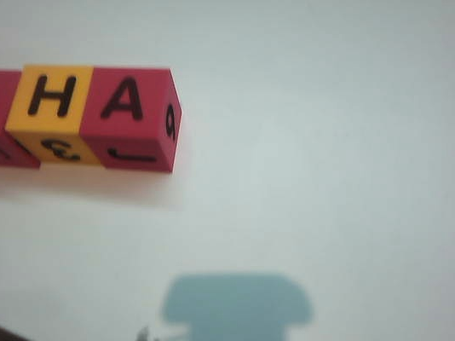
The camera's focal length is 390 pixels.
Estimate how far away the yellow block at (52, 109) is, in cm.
27.1
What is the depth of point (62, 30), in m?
0.341
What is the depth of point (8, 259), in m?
0.270
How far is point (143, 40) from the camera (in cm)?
32.5
